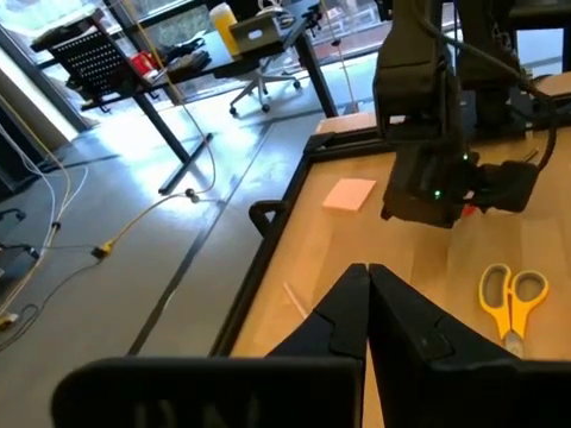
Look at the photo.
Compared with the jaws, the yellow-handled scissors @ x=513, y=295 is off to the right.
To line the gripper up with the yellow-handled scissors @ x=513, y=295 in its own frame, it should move 20 cm right and 18 cm down.
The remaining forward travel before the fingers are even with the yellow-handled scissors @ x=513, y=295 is 29 cm.
